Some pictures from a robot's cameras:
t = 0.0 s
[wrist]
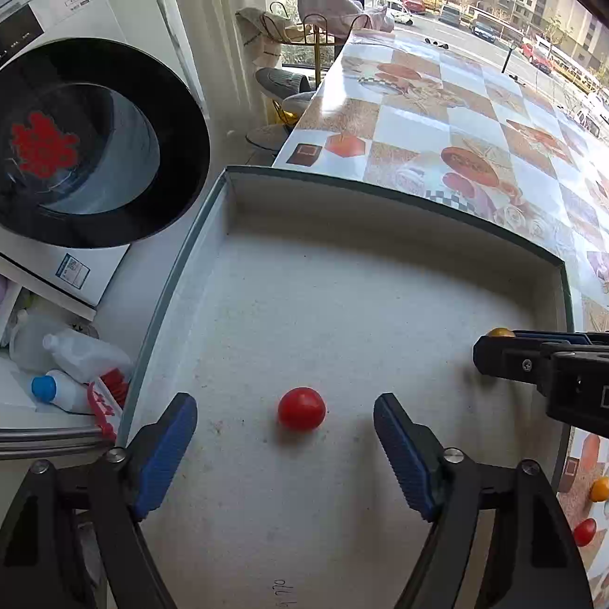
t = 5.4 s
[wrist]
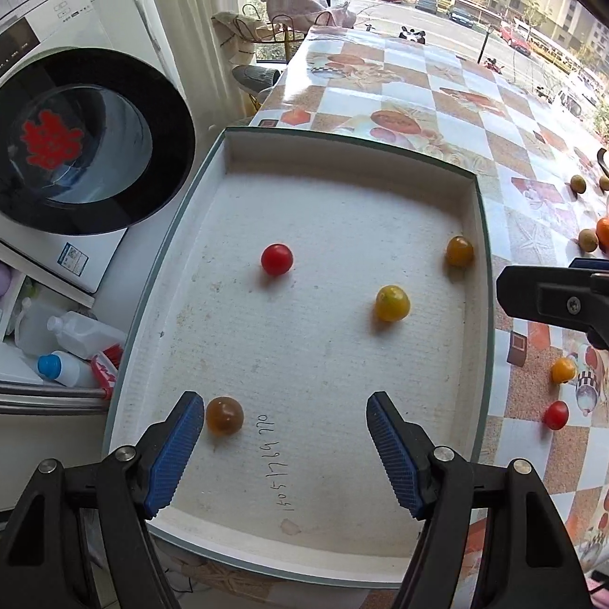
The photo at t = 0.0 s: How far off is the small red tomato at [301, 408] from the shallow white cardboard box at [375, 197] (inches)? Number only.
4.4

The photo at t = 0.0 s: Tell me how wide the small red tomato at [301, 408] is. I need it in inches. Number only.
0.8

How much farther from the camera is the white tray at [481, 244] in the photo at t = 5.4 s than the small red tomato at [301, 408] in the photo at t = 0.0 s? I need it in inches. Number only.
1.7

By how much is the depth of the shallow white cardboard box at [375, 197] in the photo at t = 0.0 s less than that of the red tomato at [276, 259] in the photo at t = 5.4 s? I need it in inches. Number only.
1.5

